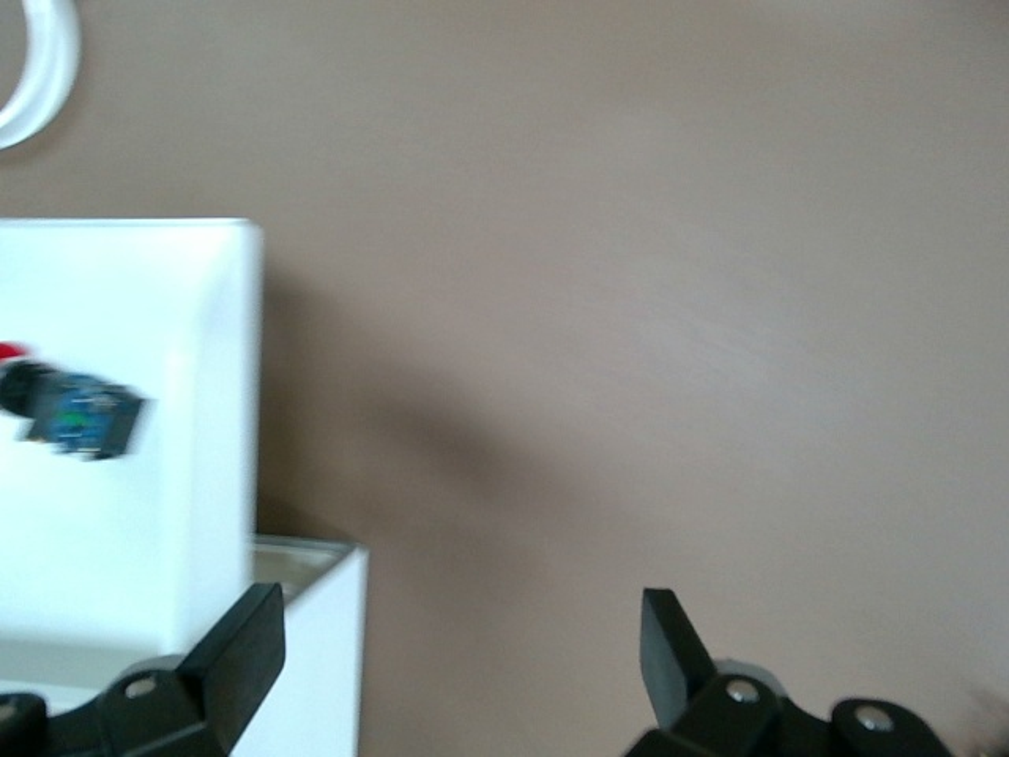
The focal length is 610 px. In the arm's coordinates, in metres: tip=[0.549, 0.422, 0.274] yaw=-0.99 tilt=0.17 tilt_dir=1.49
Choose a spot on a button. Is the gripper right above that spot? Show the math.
Button: pixel (11, 350)
Spot straight below the gripper: (540, 458)
Offset right in the image ~ -0.284 m
Offset up in the image ~ 0.076 m
Image right, in the arm's axes = (cos(yaw), sin(yaw)) = (cos(-0.99), sin(-0.99)) = (0.549, -0.836)
Image up, in the arm's axes = (-sin(yaw), cos(yaw)) = (0.836, 0.549)
Move = offset right * image right + offset up * image up = -0.284 * (0.549, -0.836) + 0.076 * (0.836, 0.549) = (-0.092, 0.279) m
New position = tip + move = (0.549, 0.422) + (-0.092, 0.279) = (0.457, 0.701) m
Distance to move = sqrt((-0.092)**2 + 0.279**2) = 0.294 m
Lined up (within 0.02 m)? 0.294 >= 0.02, so no
